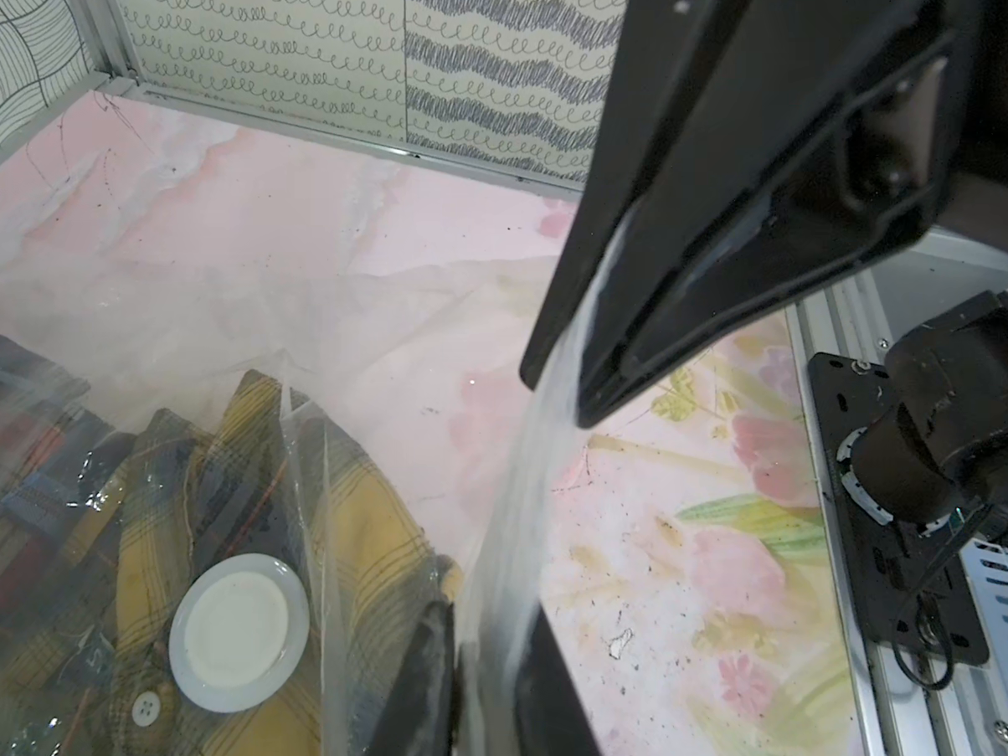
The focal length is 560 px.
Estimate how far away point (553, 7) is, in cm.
51.1
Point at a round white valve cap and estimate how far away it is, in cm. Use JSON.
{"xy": [239, 638], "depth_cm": 23.0}
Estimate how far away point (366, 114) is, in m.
0.634
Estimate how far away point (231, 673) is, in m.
0.224
